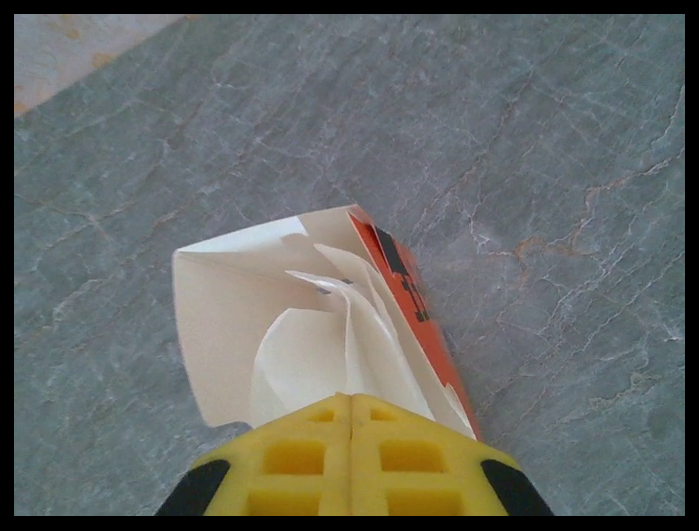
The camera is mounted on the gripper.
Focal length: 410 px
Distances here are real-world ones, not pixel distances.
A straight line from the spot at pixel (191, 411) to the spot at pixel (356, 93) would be 21.4 cm long.
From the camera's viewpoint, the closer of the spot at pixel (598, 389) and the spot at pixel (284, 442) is the spot at pixel (284, 442).
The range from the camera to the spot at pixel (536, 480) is 19.7 cm.
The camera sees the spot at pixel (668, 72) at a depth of 22.6 cm.
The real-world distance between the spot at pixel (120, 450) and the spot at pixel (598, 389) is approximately 26.2 cm.
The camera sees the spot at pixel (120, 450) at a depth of 23.4 cm.
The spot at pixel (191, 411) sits 23.2 cm from the camera.
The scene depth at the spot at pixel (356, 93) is 25.5 cm.
